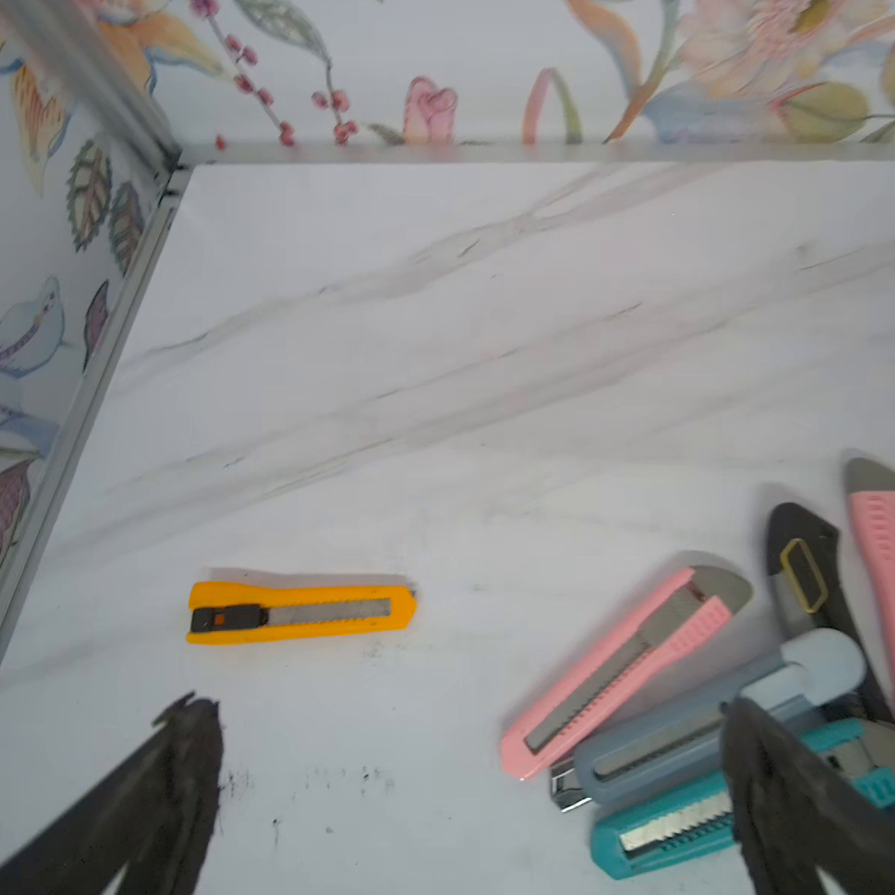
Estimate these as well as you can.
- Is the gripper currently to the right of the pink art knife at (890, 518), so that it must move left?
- No
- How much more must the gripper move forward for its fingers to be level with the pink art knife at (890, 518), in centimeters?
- 17 cm.
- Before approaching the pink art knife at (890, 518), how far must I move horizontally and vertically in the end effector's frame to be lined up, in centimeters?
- Right 23 cm, down 7 cm.
